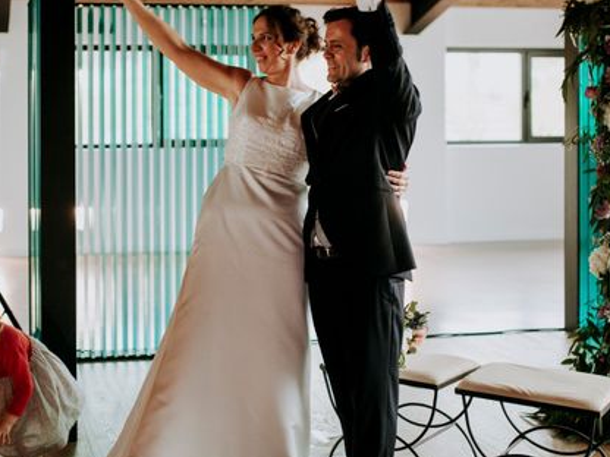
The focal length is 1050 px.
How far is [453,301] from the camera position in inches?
320

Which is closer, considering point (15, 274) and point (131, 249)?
point (131, 249)

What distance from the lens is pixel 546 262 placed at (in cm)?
1094

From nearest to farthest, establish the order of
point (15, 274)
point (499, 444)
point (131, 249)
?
point (499, 444), point (131, 249), point (15, 274)

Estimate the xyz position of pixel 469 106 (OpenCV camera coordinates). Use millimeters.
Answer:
(2055, -1527, 13189)

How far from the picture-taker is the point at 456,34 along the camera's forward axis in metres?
13.0

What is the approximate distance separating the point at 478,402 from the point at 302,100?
2.15 metres

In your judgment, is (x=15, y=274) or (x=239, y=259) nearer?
(x=239, y=259)

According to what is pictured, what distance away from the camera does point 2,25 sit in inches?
407

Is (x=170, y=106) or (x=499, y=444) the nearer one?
(x=499, y=444)

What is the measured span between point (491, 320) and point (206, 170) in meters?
2.31

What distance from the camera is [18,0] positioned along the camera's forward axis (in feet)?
34.1

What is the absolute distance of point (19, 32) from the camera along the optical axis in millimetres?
10872

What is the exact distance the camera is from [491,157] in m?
13.2

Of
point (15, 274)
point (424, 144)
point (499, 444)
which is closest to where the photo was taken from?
point (499, 444)

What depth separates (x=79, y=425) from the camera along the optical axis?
4.45 metres

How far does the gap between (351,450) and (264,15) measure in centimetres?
134

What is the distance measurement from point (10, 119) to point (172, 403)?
848cm

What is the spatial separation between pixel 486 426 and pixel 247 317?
164 cm

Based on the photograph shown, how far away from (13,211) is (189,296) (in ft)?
27.4

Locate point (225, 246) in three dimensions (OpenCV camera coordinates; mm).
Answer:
(-246, 56, 3232)

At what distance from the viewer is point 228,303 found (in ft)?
10.5

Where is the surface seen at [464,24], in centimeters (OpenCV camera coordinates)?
(195, -251, 1299)
